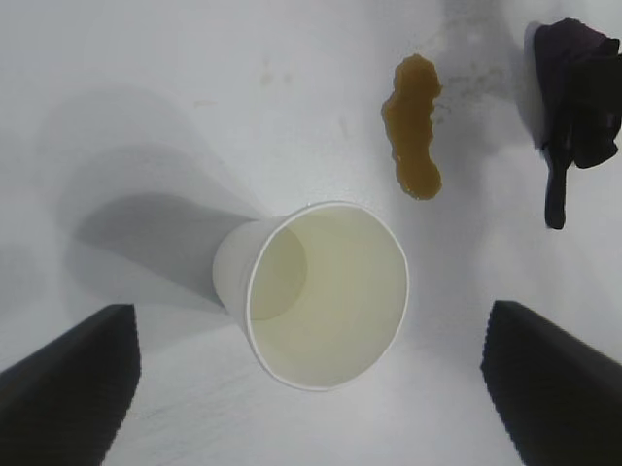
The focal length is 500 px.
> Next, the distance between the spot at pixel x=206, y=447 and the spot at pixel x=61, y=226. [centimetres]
11.9
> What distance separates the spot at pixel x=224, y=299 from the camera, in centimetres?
20.9
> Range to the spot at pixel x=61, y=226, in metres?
0.204
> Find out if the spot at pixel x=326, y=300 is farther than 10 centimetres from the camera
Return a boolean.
true
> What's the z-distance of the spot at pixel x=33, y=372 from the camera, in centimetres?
8.7
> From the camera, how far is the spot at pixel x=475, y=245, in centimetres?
31.2
